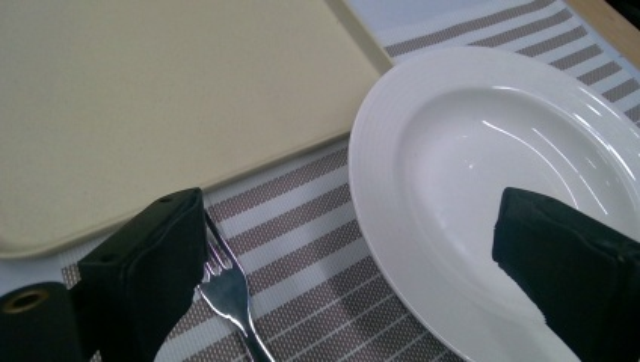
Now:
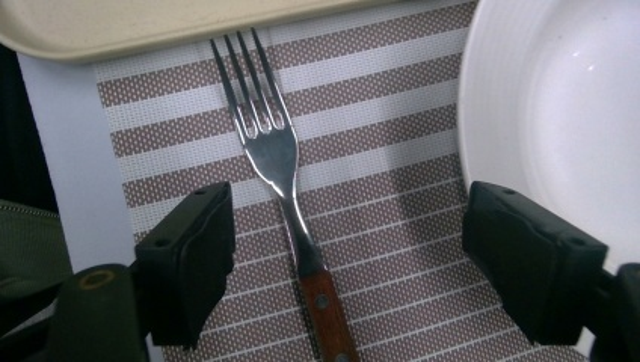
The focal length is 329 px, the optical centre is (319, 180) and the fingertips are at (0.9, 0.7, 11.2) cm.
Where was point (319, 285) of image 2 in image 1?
out of view
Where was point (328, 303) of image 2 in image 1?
out of view
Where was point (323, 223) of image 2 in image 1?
[282, 342]
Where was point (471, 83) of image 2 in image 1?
[362, 198]
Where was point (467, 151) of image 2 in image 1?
[374, 247]
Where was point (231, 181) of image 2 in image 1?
[192, 326]
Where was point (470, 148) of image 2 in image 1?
[376, 248]
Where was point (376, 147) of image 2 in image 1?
[311, 263]
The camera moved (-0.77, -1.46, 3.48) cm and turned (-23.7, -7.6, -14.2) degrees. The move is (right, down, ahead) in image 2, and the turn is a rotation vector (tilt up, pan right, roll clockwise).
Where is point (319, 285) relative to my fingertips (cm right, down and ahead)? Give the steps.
In image 1: out of view, so can't triangulate
Depth ≈ 14.0 cm
Right of the camera = (x - centre x) * depth / focal length = (319 - 319) * 14.0 / 329 = 0.0 cm
Down from the camera = (y - centre y) * depth / focal length = (285 - 180) * 14.0 / 329 = 4.5 cm
From the fingertips = (right, down, depth) - fingertips = (0.0, 4.5, 14.0) - (0.9, 0.7, 11.2) = (-0.9, 3.8, 2.8) cm
Between the fingers? no
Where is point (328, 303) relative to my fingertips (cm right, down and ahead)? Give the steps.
In image 1: out of view, so can't triangulate
Depth ≈ 13.9 cm
Right of the camera = (x - centre x) * depth / focal length = (328 - 319) * 13.9 / 329 = 0.4 cm
Down from the camera = (y - centre y) * depth / focal length = (303 - 180) * 13.9 / 329 = 5.2 cm
From the fingertips = (right, down, depth) - fingertips = (0.4, 5.2, 13.9) - (0.9, 0.7, 11.2) = (-0.5, 4.5, 2.7) cm
Between the fingers? no
